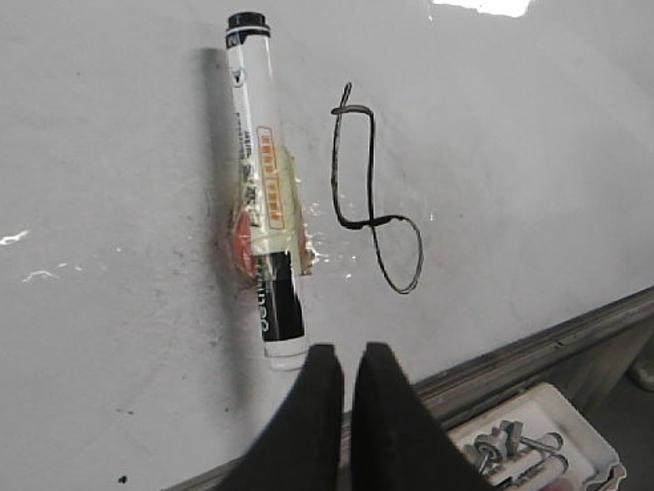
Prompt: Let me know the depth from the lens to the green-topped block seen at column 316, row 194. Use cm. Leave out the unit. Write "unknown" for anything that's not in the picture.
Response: unknown

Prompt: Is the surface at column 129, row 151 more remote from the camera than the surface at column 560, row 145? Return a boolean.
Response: False

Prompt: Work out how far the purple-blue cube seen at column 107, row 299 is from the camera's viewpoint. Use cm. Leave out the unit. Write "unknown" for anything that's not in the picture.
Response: unknown

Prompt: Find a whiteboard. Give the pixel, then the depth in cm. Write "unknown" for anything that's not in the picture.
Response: column 566, row 140, 39.6 centimeters

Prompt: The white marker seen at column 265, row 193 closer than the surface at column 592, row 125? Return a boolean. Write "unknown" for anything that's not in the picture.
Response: True

